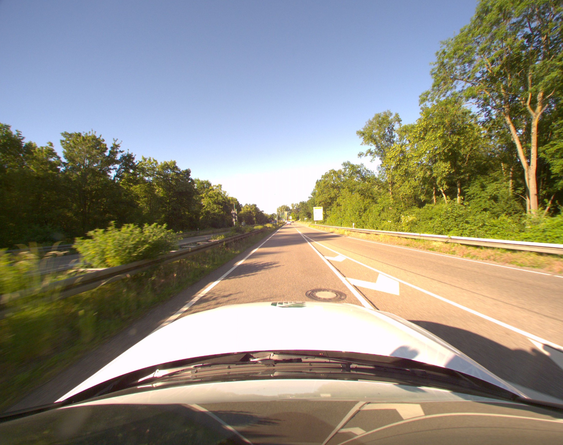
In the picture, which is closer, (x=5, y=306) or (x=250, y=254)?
(x=5, y=306)

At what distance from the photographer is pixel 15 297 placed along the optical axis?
238 cm

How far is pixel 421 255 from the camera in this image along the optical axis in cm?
958

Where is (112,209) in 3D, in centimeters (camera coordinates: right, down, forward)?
(-2280, -154, 2776)

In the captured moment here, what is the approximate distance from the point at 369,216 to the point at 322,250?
651 inches

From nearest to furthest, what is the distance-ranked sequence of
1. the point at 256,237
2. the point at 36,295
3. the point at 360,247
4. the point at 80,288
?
the point at 36,295 < the point at 80,288 < the point at 360,247 < the point at 256,237

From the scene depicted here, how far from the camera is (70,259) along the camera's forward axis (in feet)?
43.1

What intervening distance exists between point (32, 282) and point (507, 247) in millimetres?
12969

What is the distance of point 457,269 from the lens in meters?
6.63

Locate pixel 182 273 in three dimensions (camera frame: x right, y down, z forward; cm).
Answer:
(-280, 142, 575)

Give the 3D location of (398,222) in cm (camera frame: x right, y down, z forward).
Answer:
(1160, 11, 2170)

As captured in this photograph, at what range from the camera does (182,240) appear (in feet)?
20.9

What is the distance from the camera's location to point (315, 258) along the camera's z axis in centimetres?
896

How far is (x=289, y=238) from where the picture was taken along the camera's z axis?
63.5ft

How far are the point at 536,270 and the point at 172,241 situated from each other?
11042mm

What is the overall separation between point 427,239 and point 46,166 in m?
37.2

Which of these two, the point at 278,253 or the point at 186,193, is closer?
the point at 278,253

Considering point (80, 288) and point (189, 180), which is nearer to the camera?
point (80, 288)

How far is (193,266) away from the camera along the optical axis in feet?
21.6

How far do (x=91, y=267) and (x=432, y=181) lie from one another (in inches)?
1909

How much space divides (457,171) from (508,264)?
31.1 m

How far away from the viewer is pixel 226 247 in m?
11.0

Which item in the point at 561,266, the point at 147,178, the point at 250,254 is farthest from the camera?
the point at 147,178
